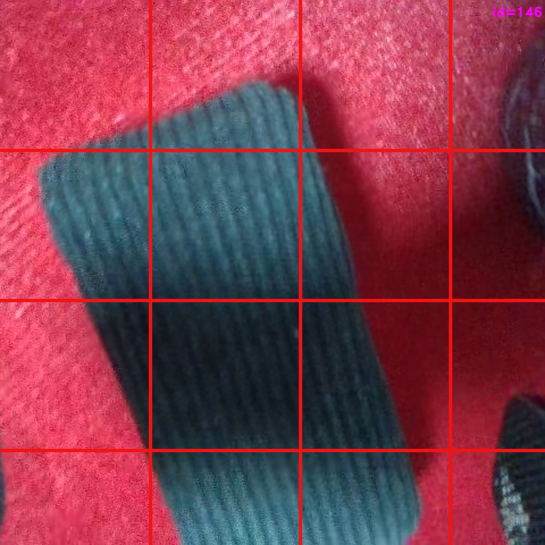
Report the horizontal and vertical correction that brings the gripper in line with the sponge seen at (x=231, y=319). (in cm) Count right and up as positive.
(-0.4, +1.5)

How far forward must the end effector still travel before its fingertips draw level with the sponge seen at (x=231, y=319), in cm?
2.0

